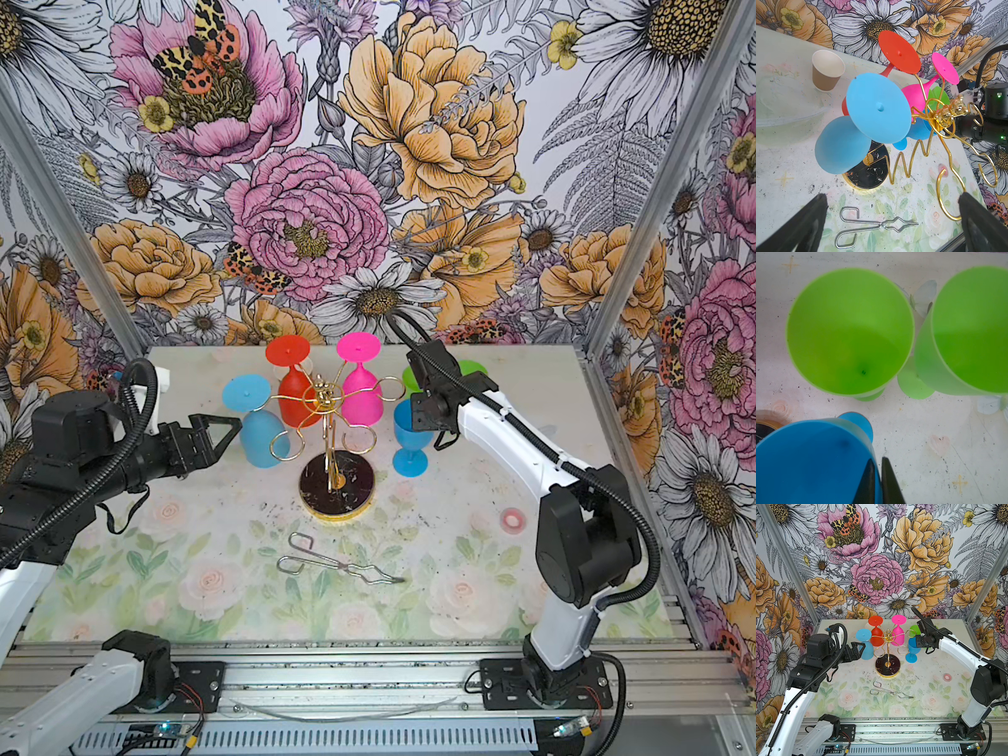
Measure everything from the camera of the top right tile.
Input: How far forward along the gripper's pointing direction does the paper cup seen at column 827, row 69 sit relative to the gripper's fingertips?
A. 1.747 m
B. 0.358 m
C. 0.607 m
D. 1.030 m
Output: B
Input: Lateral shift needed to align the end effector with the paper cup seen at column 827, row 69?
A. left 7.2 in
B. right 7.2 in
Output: A
